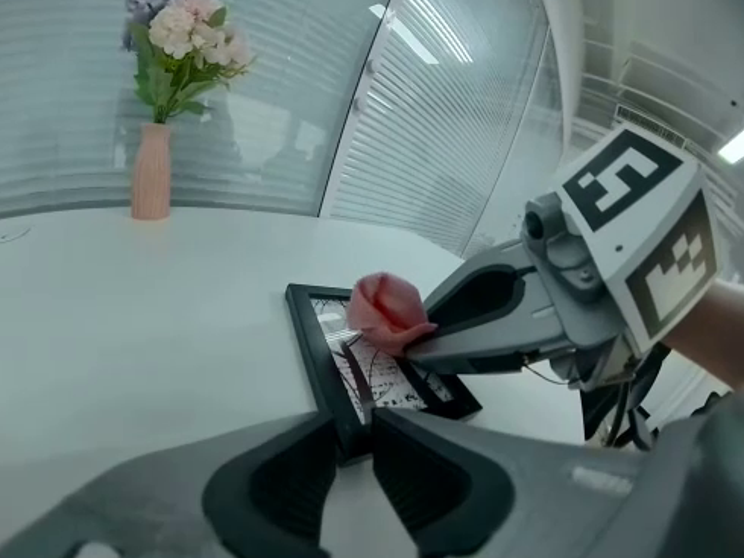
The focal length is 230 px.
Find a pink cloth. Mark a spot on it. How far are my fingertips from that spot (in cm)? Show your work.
Where the fingertips would meet: pixel (358, 395), depth ≈ 11.0 cm
Pink cloth: pixel (386, 310), depth ≈ 14.4 cm
Forward = object depth − fingertip depth = 14.4 − 11.0 = 3.4 cm
Right of the fingertips ≈ 2.0 cm
Down from the fingertips ≈ -4.0 cm
Total distance = √(forward² + right² + down²) = √(3.4² + 2.0² + (-4.0)²) = 5.6 cm
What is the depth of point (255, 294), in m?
0.202
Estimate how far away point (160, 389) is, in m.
0.099
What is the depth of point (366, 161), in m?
0.545
